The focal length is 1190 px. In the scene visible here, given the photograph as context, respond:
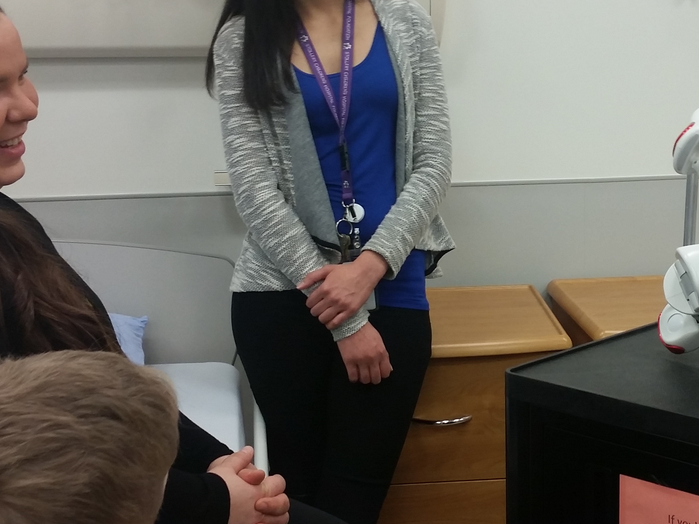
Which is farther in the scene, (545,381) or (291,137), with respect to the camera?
(291,137)

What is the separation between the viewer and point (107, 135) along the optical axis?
247cm

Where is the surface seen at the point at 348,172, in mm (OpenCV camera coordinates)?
(1, -160, 2124)

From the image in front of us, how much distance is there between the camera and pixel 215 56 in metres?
2.15

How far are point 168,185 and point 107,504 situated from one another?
168 cm

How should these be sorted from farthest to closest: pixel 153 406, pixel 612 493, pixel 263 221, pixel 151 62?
1. pixel 151 62
2. pixel 263 221
3. pixel 612 493
4. pixel 153 406

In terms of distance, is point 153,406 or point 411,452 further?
point 411,452

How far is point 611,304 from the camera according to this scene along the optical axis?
235 cm

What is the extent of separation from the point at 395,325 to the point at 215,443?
48cm

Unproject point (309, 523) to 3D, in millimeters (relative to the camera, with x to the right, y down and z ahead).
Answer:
(-50, 357, 1662)

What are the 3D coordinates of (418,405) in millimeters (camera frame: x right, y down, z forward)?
(124, 253, 2110)

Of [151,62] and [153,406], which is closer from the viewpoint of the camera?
[153,406]

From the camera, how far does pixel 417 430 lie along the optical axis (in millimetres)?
2116

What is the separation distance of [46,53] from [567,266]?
3.78ft

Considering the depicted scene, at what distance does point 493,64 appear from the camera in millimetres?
2463

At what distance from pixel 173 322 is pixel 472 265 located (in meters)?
0.63

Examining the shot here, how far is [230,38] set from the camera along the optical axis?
214cm

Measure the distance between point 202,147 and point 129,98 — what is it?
17cm

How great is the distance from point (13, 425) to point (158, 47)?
1652 mm

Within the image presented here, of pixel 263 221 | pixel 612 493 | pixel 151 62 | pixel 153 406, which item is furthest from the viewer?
pixel 151 62

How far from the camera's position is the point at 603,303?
2.36m

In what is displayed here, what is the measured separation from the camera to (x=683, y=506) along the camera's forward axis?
121cm

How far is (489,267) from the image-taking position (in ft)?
8.38
